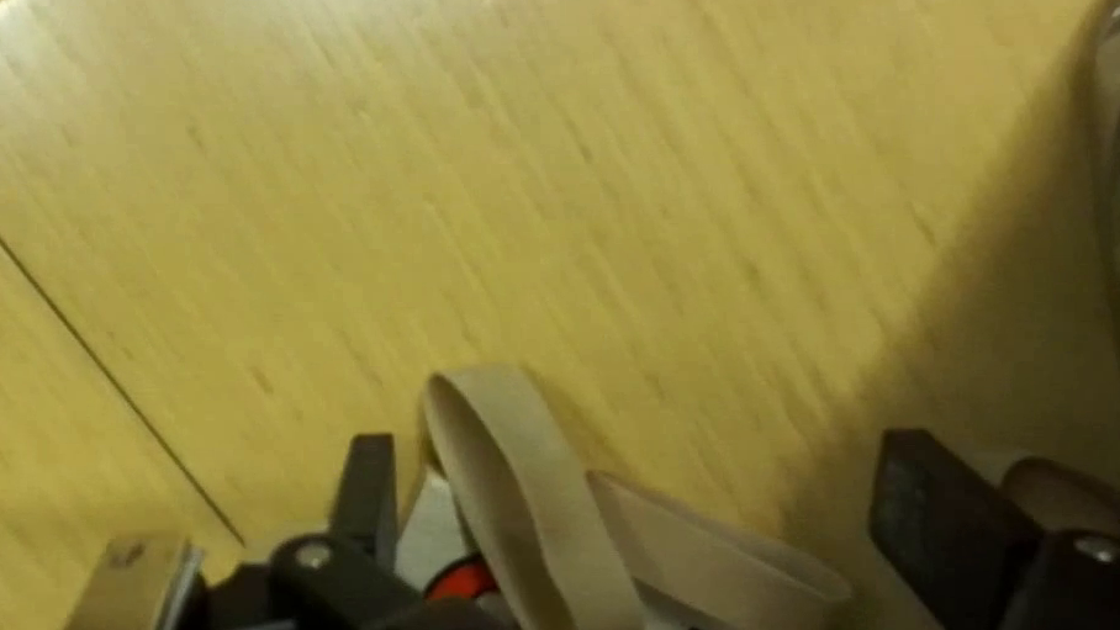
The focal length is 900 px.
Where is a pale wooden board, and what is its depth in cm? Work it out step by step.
Pixel: (664, 163)
Edges: (56, 298), (1102, 298)
Apparent size = 1102 − 56 = 1046 px
True size ≈ 19.6 cm
Distance = focal length × true size ÷ apparent size = 900 × 19.6 ÷ 1046 = 16.9 cm
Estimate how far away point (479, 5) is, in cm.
15.6
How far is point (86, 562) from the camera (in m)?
0.17
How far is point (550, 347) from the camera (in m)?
0.17
